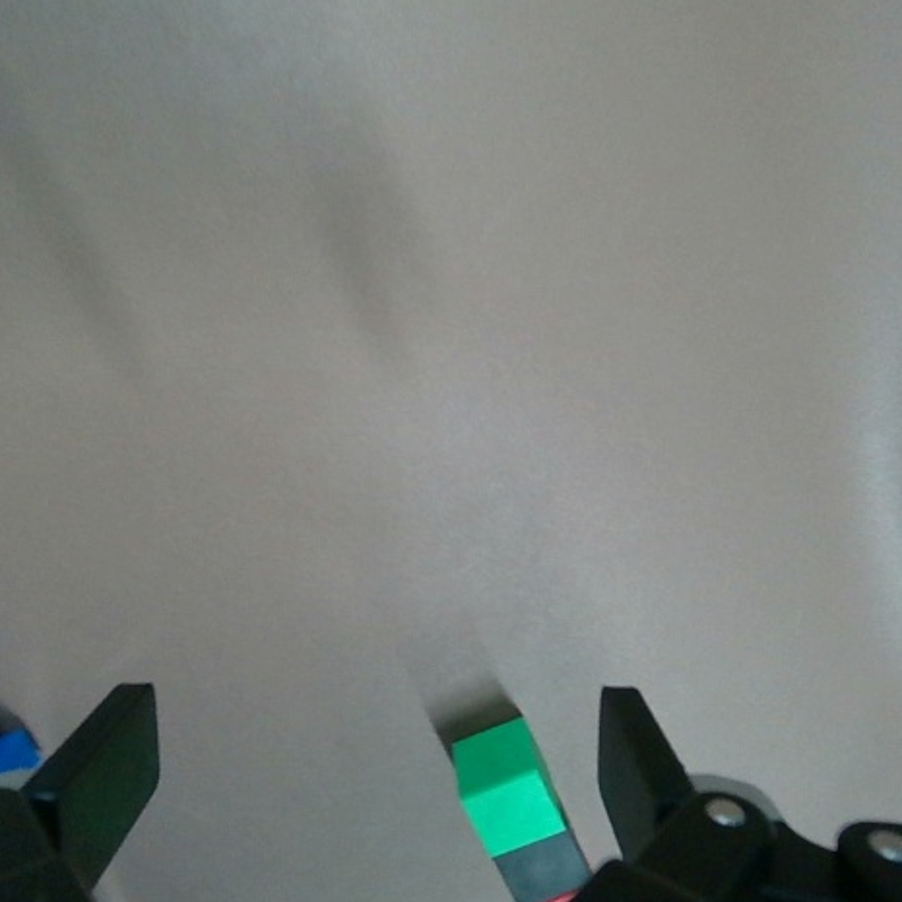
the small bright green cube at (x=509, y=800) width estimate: 3.5 centimetres
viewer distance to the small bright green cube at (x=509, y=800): 29.9 centimetres
